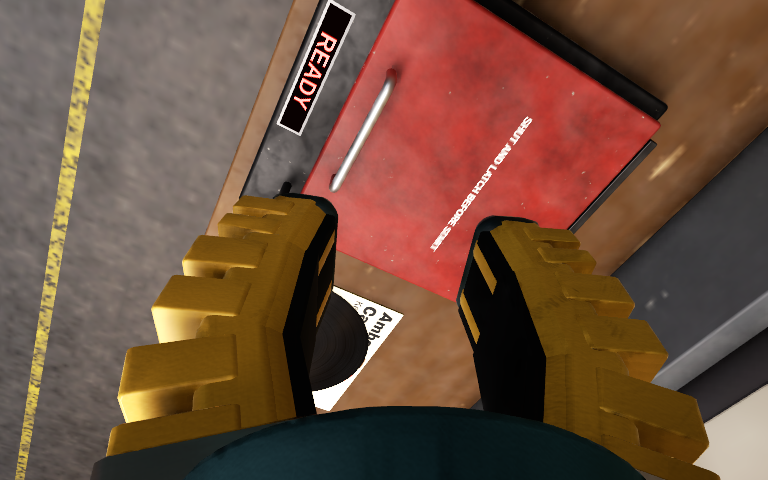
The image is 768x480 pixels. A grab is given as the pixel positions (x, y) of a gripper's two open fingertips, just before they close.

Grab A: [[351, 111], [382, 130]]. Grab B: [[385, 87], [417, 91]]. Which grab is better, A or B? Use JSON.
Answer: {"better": "A", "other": "finger_hits_object"}

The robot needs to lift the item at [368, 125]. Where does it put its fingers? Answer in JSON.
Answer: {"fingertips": [[348, 123], [375, 137]]}

